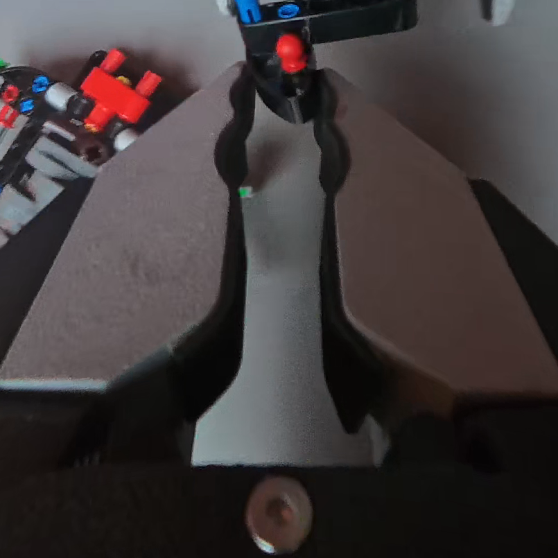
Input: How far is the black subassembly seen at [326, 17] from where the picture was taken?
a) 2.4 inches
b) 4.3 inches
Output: b) 4.3 inches
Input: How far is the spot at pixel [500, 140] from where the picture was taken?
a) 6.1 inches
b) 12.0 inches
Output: a) 6.1 inches
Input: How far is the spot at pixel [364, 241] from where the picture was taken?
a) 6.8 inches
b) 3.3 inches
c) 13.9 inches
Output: b) 3.3 inches
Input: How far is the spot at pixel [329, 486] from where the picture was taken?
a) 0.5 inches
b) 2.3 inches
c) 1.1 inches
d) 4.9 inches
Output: b) 2.3 inches
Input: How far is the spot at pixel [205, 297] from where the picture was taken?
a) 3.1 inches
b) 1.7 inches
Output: a) 3.1 inches
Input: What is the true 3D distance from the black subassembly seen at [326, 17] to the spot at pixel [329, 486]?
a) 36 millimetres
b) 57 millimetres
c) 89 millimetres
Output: c) 89 millimetres
